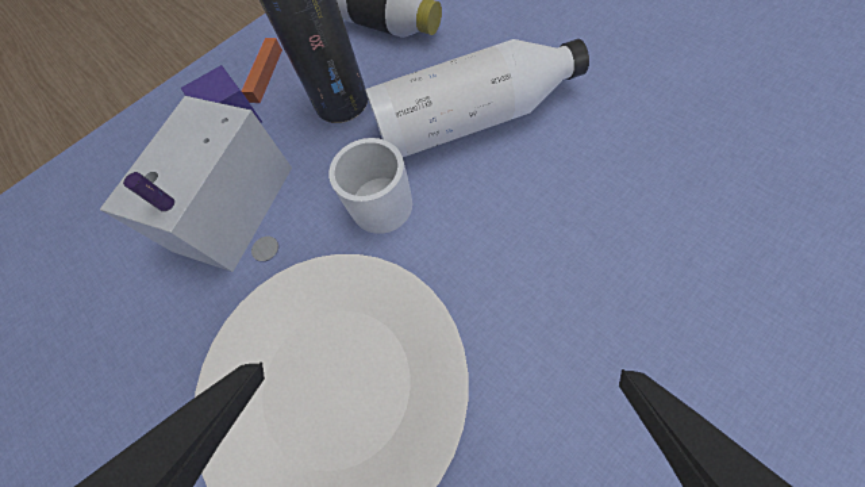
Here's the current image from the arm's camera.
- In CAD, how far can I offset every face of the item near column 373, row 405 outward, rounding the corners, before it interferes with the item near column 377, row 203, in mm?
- ~27 millimetres
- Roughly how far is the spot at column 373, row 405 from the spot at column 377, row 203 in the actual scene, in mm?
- ~139 millimetres
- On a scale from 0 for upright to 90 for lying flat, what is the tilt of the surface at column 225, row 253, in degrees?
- ~0 degrees
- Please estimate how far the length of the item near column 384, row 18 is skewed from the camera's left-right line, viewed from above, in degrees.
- ~29 degrees
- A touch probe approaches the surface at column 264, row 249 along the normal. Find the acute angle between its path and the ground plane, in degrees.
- ~90 degrees
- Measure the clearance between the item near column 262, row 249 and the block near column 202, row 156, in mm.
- ~6 millimetres
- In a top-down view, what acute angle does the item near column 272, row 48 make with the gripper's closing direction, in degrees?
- ~83 degrees
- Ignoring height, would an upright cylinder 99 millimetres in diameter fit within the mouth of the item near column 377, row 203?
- no
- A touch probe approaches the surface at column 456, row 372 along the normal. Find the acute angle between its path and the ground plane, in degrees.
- ~69 degrees
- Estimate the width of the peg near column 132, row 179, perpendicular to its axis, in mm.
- ~12 millimetres
